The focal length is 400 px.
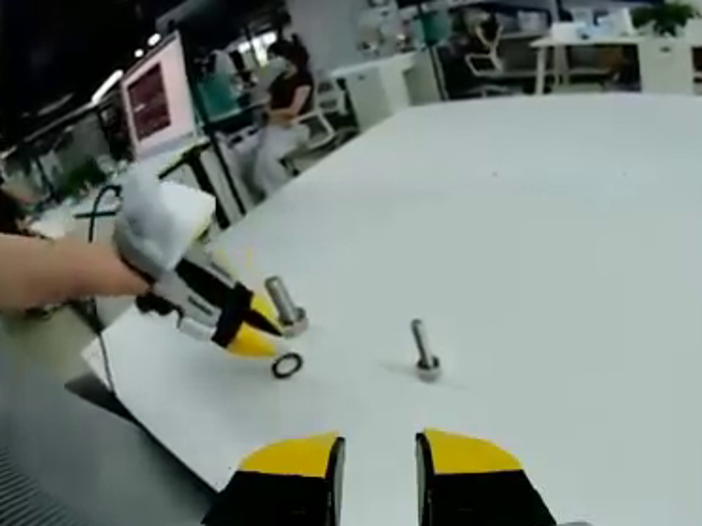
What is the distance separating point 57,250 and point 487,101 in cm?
116.1

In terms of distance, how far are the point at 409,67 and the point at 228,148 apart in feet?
8.233

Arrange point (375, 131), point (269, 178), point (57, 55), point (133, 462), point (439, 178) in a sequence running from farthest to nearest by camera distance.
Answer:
point (57, 55) → point (269, 178) → point (375, 131) → point (439, 178) → point (133, 462)

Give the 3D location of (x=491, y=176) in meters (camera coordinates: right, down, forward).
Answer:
(0.234, -0.144, 0.631)

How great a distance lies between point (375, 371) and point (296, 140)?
2422 millimetres

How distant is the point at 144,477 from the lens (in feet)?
0.918

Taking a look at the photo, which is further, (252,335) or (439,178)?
(439,178)

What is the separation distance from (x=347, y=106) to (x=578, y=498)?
403.3 centimetres

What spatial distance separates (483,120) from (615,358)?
2.628ft

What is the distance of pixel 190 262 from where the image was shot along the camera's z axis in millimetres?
354

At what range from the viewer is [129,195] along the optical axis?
0.892ft

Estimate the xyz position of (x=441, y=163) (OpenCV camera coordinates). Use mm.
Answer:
(176, -193, 747)

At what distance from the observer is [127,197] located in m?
0.272

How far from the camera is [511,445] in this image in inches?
9.68

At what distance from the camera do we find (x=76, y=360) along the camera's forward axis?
2.036 meters

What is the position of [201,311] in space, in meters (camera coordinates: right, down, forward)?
(-0.131, 0.043, 0.333)

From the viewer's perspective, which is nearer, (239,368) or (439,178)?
(239,368)

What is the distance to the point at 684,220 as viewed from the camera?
36.6 centimetres

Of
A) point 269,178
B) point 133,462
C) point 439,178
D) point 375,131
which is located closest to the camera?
point 133,462

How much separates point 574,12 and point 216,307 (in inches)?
221.24

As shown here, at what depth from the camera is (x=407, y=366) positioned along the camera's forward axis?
0.346 meters

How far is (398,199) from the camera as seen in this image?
656 mm

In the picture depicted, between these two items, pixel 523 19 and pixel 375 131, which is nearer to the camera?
pixel 375 131
